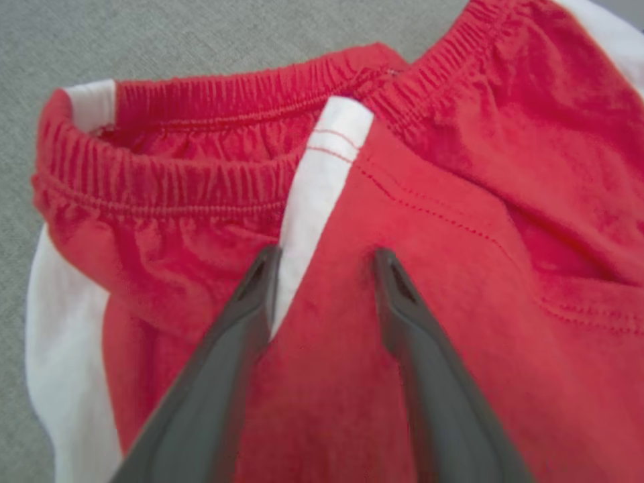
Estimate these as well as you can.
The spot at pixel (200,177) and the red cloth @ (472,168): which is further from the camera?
The red cloth @ (472,168)

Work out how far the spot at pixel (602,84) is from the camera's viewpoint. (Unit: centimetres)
Approx. 13.0 centimetres

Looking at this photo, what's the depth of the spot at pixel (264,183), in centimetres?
Approx. 10.7 centimetres

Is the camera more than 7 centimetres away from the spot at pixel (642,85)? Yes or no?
Yes

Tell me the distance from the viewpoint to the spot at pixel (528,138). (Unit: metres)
Approx. 0.134 metres

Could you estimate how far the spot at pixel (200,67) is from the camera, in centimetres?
Approx. 13.6 centimetres

